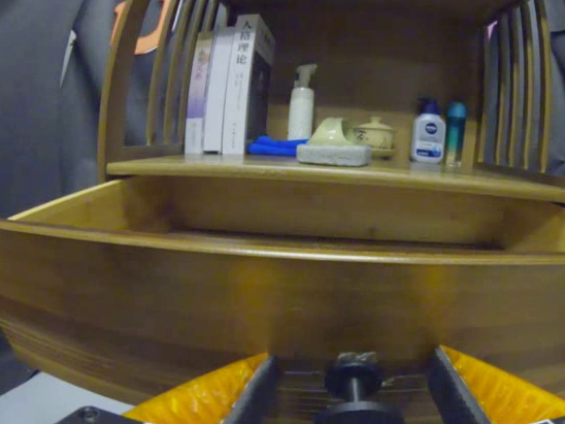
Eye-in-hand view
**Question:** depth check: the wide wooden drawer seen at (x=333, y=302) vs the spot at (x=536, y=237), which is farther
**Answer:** The spot at (x=536, y=237).

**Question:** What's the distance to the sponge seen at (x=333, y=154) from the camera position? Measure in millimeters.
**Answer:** Approximately 316 mm.

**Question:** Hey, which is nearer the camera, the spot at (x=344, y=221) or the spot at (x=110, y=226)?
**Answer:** The spot at (x=110, y=226), I think.

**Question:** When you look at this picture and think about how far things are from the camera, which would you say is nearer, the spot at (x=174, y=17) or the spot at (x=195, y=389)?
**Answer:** The spot at (x=195, y=389) is the nearer one.

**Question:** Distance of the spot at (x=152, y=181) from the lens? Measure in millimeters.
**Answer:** 386 mm or so.

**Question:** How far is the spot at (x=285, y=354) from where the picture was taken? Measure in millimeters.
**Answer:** It's roughly 136 mm from the lens.

